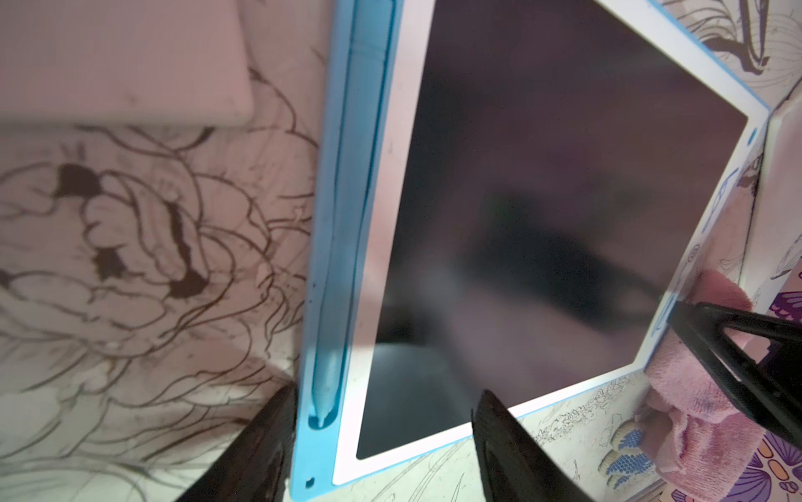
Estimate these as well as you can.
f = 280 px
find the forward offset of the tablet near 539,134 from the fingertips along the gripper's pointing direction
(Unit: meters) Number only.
0.038
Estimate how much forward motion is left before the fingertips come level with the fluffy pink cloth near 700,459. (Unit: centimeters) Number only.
7.9
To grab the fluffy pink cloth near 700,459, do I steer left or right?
right
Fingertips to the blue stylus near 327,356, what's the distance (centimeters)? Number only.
2.6
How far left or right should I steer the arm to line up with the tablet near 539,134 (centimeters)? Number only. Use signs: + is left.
-5.1
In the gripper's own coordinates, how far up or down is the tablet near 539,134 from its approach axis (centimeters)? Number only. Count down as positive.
-7.6
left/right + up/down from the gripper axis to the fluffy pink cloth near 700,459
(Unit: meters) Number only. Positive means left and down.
[-0.276, 0.180]
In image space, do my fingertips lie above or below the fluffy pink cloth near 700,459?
above
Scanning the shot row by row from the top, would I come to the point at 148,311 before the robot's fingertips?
yes
